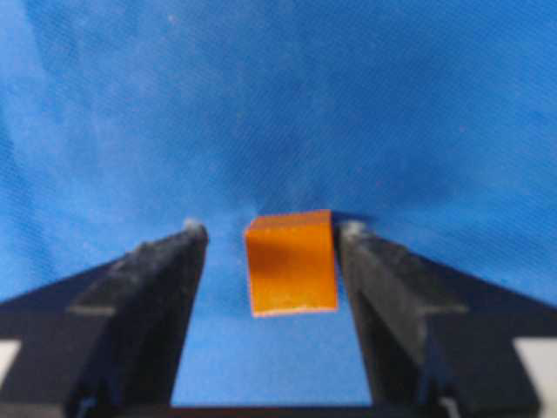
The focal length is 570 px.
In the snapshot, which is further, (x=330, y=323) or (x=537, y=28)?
(x=330, y=323)

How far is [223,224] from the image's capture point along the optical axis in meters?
0.187

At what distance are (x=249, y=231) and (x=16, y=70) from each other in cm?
9.3

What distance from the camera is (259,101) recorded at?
178 mm

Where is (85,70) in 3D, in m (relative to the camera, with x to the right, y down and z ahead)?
(-0.060, -0.047, 0.180)

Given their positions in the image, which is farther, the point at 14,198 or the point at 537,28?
the point at 14,198

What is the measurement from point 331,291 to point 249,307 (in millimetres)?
39

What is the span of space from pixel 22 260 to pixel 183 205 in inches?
2.36

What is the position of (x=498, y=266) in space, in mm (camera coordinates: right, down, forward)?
(72, 16, 183)

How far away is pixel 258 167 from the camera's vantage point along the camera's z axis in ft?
0.598

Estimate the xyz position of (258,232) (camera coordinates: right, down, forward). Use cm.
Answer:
(-0.5, 0.4, 16.3)

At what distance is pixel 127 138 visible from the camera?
0.183 m

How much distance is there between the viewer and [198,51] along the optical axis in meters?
0.177

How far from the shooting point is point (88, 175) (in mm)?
187

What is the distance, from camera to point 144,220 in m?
0.188

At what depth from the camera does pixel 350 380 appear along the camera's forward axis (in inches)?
7.67

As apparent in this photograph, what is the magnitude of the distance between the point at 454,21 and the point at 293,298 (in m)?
0.096

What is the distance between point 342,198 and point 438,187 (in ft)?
0.100

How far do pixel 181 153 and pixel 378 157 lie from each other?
63 millimetres

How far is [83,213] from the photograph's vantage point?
18.9 cm
